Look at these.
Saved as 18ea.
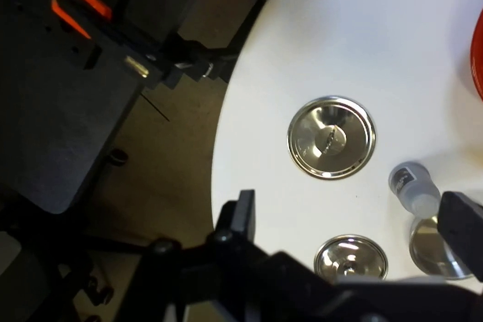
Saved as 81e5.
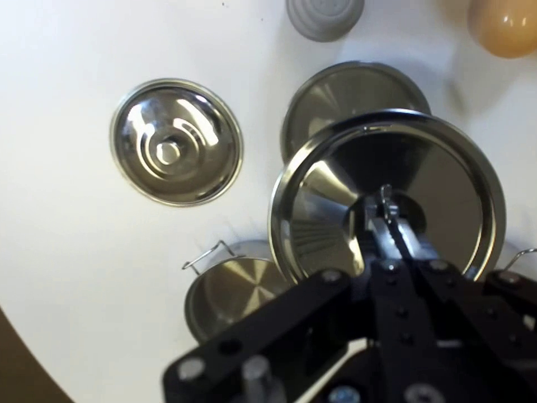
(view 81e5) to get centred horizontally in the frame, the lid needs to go right.
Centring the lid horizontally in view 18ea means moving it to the left.
